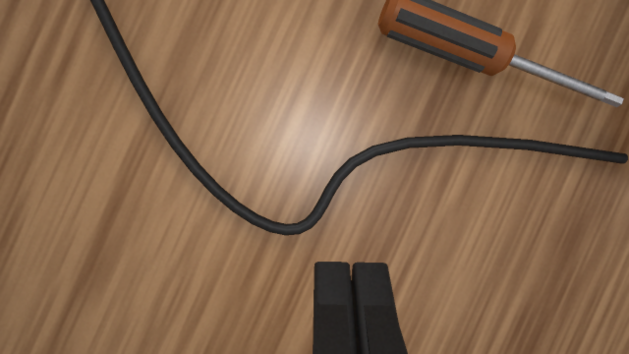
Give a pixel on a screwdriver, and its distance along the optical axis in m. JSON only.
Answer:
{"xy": [470, 43], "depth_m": 0.186}

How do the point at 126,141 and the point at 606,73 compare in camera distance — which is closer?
the point at 126,141

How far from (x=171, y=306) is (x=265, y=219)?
6.0cm

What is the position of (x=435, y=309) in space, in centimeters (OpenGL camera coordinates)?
(6.1, -6.7, -21.2)

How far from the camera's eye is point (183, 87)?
0.19 m

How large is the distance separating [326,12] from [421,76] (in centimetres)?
5.5

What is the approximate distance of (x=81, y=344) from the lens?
19.4 centimetres

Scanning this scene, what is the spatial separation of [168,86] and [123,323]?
112mm

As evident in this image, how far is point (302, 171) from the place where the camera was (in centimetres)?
20.1

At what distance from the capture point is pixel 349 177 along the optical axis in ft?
0.67

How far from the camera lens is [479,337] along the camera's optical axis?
0.21 meters

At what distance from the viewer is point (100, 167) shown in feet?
0.63

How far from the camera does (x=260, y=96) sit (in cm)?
19.8

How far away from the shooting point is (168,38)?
0.19 meters

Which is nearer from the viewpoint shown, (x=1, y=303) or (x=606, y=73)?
(x=1, y=303)

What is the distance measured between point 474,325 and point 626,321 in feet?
0.28

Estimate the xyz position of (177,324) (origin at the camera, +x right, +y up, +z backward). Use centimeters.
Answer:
(-6.5, -7.0, -19.8)

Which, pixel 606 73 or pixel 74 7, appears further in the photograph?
pixel 606 73
